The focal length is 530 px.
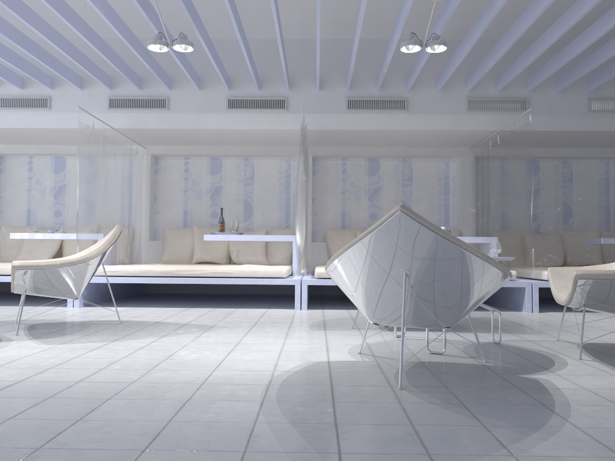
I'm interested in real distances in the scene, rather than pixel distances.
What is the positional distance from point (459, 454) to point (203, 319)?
10.5ft

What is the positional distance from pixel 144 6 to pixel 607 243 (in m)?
5.27

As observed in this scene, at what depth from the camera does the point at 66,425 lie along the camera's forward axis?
1.66m

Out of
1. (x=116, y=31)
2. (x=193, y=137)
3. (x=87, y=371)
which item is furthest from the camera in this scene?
(x=193, y=137)

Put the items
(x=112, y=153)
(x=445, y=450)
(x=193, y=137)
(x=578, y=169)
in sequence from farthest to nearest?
(x=578, y=169)
(x=193, y=137)
(x=112, y=153)
(x=445, y=450)

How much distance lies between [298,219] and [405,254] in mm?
3050

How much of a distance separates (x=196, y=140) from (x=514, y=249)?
13.4 feet

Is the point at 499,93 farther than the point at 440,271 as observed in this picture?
Yes

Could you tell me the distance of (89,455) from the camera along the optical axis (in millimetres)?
1418

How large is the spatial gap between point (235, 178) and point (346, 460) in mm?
6267

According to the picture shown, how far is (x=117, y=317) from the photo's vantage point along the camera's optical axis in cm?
441

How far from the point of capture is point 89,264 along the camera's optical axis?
3640mm

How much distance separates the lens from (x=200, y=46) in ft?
20.6

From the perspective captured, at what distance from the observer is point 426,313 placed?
2.39m

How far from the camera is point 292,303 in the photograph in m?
5.84

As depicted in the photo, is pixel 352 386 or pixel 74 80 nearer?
pixel 352 386

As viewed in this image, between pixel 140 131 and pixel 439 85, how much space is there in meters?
3.56

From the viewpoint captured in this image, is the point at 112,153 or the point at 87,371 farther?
the point at 112,153

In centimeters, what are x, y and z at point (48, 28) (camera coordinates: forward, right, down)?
(480, -234, -182)

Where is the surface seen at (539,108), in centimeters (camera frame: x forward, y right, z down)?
(619, 270, -141)

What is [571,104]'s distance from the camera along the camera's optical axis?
6.19m

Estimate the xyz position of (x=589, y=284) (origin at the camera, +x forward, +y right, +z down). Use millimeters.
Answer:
(2742, 1452, 280)

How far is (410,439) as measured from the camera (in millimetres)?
1565
